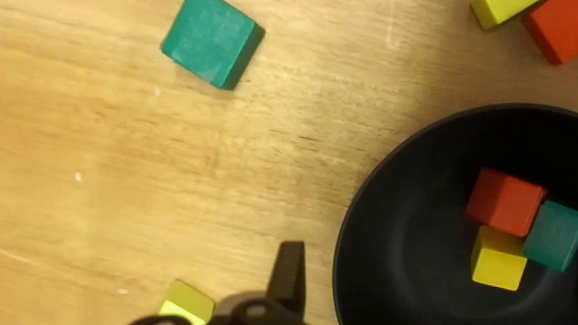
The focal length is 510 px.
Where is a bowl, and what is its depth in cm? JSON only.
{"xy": [408, 194], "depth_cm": 29.9}
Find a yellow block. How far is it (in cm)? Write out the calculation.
Pixel: (498, 260)
Endpoints: (473, 252), (524, 267)
Span in the image = sqrt((524 - 473)^2 + (267 - 252)^2) = 53 px
Actual span ≈ 3.0 cm
Distance from the camera = focal length * actual span / span in the image = 510 * 3.0 / 53 = 28.9 cm
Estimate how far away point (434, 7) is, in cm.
28.5
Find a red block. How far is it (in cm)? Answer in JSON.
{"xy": [506, 202], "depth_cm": 26.8}
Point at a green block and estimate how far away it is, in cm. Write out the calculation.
Pixel: (557, 236)
Endpoints: (543, 265), (566, 207)
Span in the image = sqrt((566 - 543)^2 + (265 - 207)^2) = 62 px
Actual span ≈ 3.3 cm
Distance from the camera = focal length * actual span / span in the image = 510 * 3.3 / 62 = 27.1 cm
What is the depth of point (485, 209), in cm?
27.5
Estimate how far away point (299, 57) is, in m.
0.292
